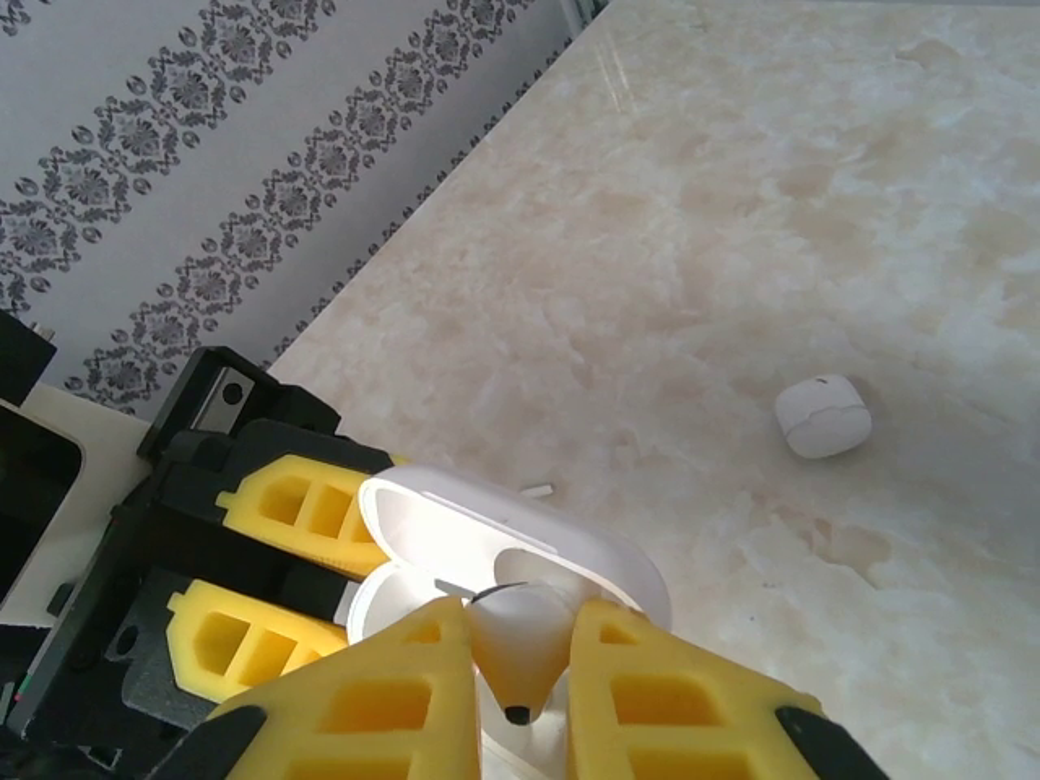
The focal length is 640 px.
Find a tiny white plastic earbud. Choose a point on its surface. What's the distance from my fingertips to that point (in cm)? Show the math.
Where the fingertips would meet: at (524, 638), depth ~ 9.3 cm
Tiny white plastic earbud: at (517, 637), depth ~ 8.6 cm
Forward = object depth - fingertip depth = 8.6 - 9.3 = -0.7 cm
Right of the fingertips ~ -0.1 cm
Down from the fingertips ~ -0.3 cm
Distance = sqrt(forward**2 + right**2 + down**2) = sqrt((-0.7)**2 + (-0.1)**2 + (-0.3)**2) = 0.8 cm
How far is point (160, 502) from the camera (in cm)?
14.5
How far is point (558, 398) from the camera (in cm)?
46.6
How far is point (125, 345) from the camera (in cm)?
60.5
